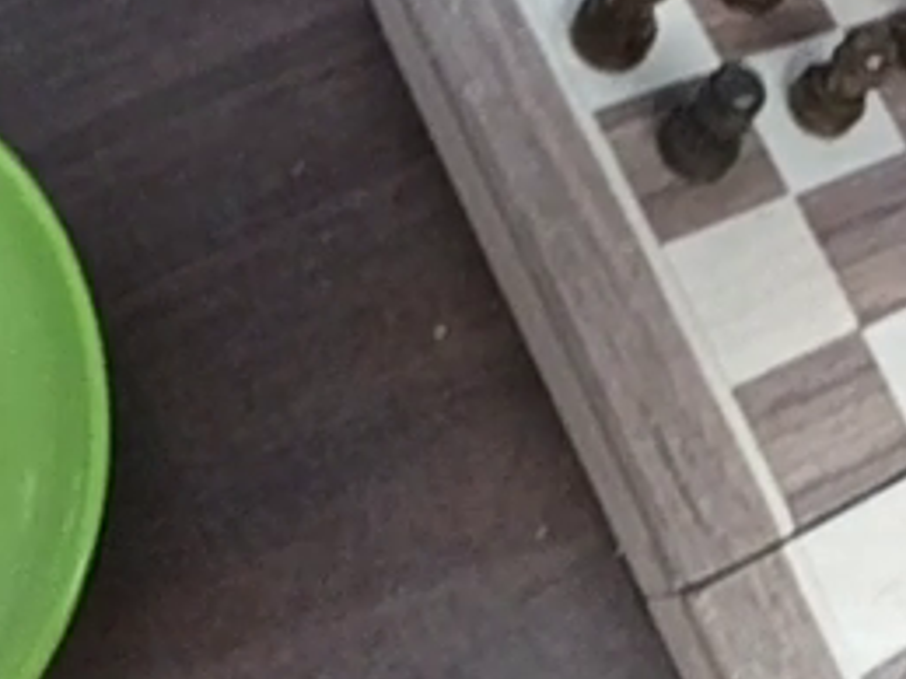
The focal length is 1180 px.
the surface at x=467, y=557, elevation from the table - 0.0 inches
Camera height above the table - 8.8 inches
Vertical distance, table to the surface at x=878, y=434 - 1.0 inches
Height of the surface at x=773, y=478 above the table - 1.0 inches
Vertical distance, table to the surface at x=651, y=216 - 1.0 inches
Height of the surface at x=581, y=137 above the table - 1.0 inches
